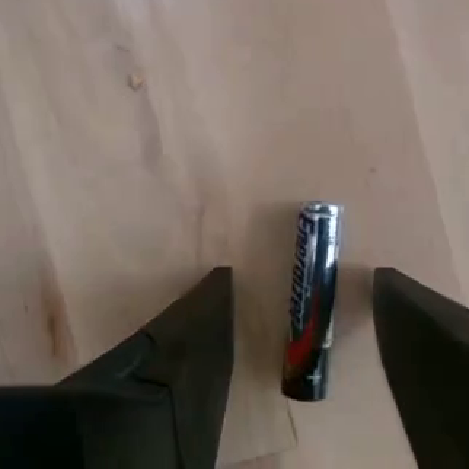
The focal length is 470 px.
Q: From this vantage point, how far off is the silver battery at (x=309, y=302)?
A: Depth: 9.4 cm.
